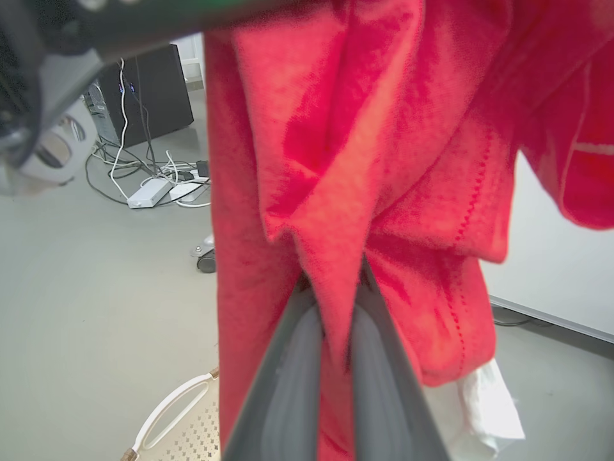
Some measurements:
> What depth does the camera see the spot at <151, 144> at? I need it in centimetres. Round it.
It's roughly 168 cm from the lens.
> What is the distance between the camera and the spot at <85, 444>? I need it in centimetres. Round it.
Roughly 52 cm.
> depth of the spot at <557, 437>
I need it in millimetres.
The camera is 456 mm from the spot at <557, 437>.
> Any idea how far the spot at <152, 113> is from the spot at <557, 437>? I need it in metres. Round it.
About 1.96 m, straight-line.
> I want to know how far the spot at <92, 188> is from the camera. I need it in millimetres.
It's about 1333 mm away.
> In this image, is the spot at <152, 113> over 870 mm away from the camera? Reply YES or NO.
YES.
